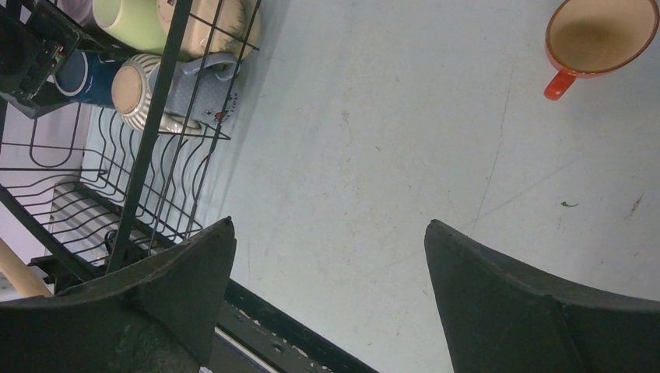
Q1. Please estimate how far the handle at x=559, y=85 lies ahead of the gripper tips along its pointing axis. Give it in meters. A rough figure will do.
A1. 0.14 m.

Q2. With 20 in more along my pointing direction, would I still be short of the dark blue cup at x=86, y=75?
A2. no

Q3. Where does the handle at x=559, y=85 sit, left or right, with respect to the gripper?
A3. Pretty sure it's right.

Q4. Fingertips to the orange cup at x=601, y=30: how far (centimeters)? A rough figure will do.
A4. Around 28 cm, I'd say.

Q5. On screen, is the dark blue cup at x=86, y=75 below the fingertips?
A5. No.

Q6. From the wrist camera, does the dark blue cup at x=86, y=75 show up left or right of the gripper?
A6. Going by the photo, left.

